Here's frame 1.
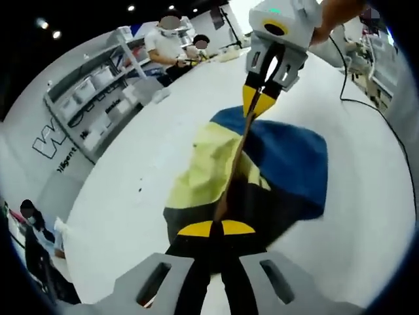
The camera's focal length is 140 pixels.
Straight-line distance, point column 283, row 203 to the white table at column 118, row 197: 36.7 centimetres.
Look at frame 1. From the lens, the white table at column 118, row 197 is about 29.4 centimetres away.
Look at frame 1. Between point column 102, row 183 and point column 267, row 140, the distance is 54.3 centimetres.
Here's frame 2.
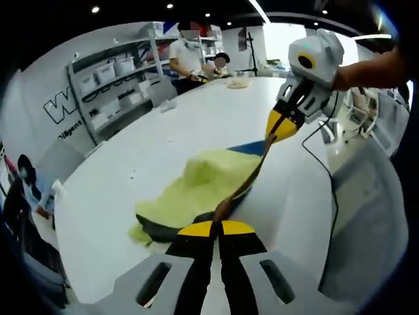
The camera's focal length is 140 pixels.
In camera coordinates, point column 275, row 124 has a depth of 19.2 centimetres.
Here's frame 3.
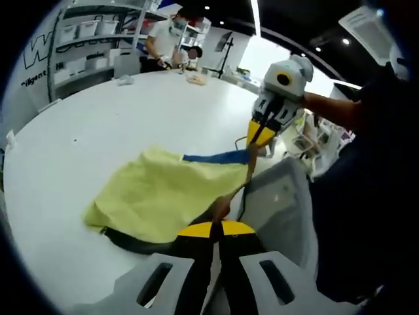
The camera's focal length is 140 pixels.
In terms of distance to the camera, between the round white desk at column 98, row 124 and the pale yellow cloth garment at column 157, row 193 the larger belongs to the round white desk.
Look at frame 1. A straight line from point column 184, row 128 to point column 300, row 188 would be 32.1 centimetres long.
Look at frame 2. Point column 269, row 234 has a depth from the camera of 22.6 centimetres.
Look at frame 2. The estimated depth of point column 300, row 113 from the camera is 16.9 centimetres.
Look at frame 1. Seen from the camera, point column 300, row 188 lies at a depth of 14.0 centimetres.
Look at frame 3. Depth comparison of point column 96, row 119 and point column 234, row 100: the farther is point column 234, row 100.
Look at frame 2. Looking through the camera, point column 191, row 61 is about 129.3 centimetres away.
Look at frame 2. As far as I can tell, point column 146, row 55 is 214.9 centimetres from the camera.
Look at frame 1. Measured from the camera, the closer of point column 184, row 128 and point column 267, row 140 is point column 267, row 140.
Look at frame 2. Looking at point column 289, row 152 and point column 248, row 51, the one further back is point column 248, row 51.
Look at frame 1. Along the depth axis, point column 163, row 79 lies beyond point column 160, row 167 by 147.9 centimetres.
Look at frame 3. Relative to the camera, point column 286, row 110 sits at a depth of 22.1 centimetres.
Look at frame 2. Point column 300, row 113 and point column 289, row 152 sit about 25.3 centimetres from each other.
